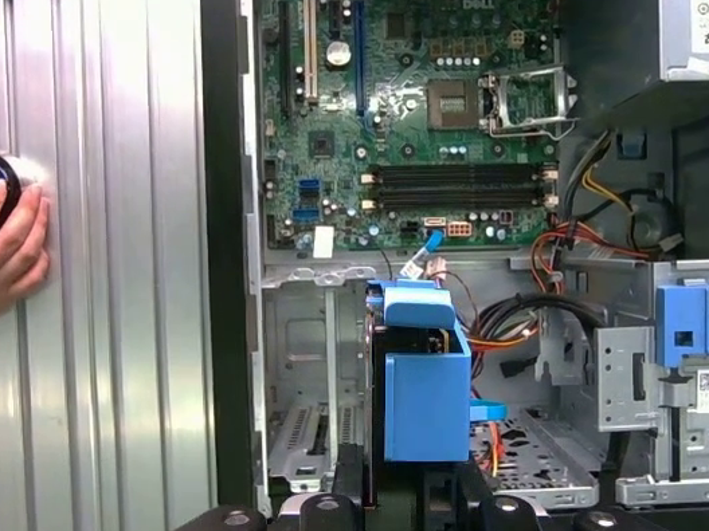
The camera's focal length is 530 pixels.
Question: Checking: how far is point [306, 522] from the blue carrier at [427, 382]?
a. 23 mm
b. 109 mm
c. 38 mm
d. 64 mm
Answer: c

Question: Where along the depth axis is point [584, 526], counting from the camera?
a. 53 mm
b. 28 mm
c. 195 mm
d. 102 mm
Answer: d

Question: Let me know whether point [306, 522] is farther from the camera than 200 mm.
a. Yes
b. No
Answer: b

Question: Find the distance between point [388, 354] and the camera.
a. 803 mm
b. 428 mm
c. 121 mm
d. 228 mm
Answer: c

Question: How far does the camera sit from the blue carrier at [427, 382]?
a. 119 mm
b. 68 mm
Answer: a

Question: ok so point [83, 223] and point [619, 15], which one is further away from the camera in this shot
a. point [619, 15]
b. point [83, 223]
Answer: b

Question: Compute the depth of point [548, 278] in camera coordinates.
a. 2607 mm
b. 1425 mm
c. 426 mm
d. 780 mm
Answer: c

